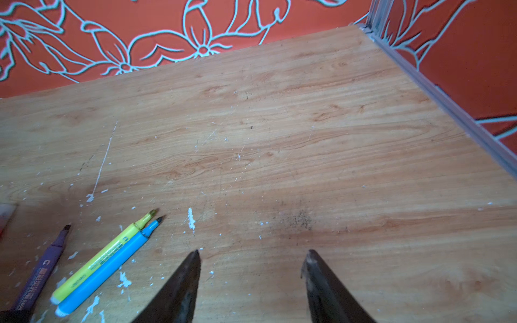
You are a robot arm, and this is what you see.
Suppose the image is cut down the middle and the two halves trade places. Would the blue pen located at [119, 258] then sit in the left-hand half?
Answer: no
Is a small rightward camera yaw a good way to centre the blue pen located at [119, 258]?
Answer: no
